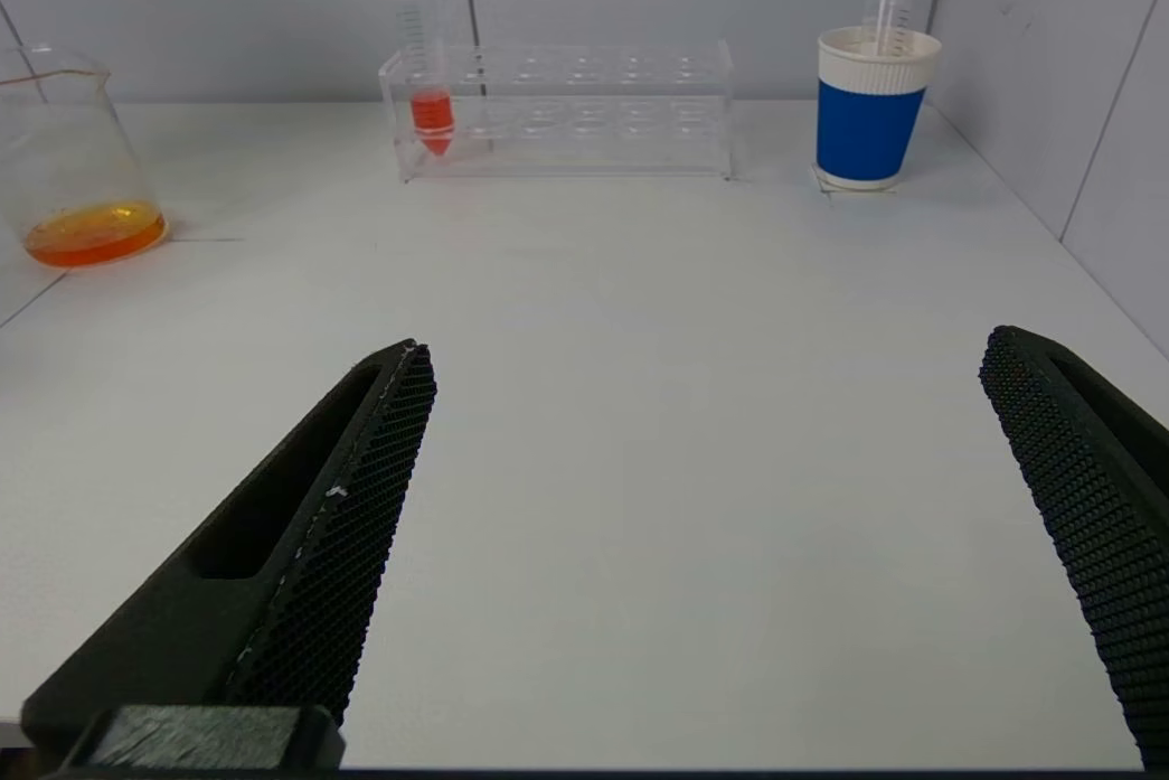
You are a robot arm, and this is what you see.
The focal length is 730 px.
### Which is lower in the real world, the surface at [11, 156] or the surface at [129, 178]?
the surface at [129, 178]

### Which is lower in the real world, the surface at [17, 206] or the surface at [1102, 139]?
the surface at [17, 206]

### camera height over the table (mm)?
about 214 millimeters

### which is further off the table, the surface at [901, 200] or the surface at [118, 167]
the surface at [118, 167]

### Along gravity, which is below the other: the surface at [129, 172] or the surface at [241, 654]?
the surface at [129, 172]

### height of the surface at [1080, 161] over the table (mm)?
about 48 millimeters

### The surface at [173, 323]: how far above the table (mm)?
about 0 millimeters

